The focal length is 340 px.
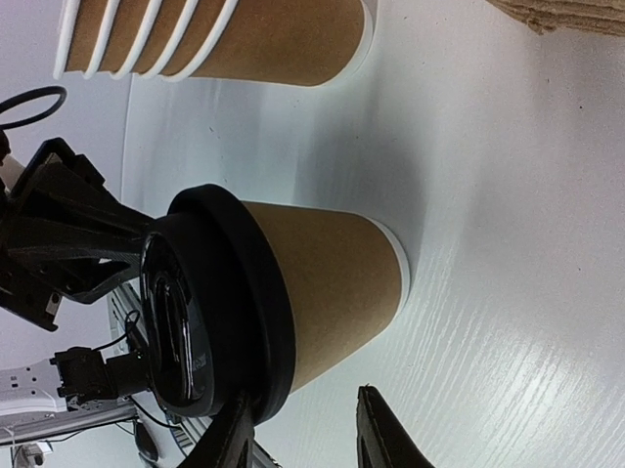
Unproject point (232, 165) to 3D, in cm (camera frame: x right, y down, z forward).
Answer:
(-6.3, -5.4, 25.8)

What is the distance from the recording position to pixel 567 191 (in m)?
0.103

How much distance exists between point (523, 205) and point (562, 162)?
0.024 metres

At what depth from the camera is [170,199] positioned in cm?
35.3

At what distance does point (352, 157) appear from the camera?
6.89 inches

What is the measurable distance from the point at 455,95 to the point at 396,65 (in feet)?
0.118

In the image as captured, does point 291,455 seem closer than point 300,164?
No

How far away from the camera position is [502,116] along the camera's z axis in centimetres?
11.8

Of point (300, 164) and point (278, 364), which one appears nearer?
point (278, 364)

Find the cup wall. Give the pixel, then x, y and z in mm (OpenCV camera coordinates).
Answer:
[323, 292], at (4, 20, 113)

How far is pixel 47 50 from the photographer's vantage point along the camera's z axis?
351 mm

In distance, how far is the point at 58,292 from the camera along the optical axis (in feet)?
0.493

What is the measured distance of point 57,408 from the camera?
0.312 meters

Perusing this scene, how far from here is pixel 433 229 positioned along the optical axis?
0.147 meters

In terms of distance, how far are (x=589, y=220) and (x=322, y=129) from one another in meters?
0.145

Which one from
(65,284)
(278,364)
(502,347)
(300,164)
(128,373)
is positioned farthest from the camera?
(128,373)

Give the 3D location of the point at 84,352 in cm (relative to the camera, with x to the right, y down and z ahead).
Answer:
(-31.7, 16.5, 37.4)

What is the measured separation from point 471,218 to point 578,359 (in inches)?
3.04
